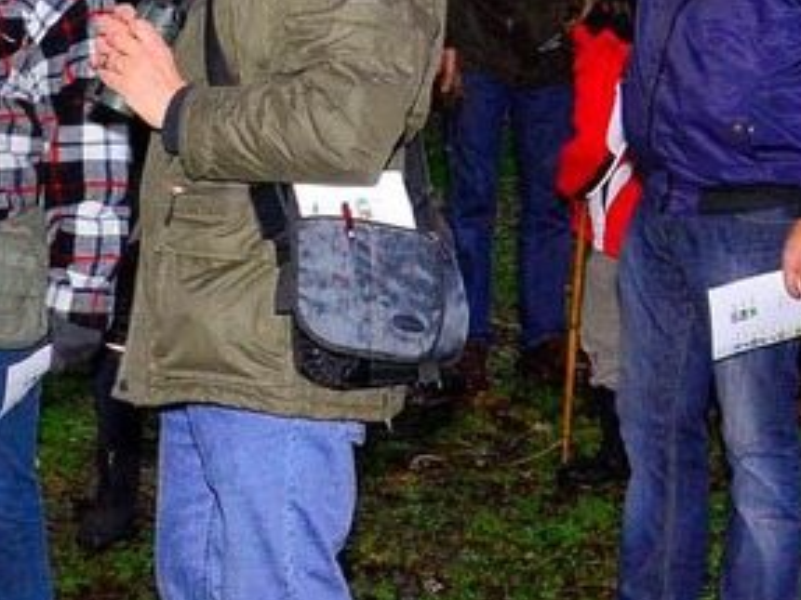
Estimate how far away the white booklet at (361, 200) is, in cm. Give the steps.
Edges: (298, 214), (410, 198)
Physical size ~ 19.5 cm
Size in the image = sqrt((410 - 298)**2 + (214 - 198)**2) = 113 px
Focal length ~ 2220 px
Distance from the camera = focal length * physical size / size in the image = 2220 * 19.5 / 113 = 383.1 cm
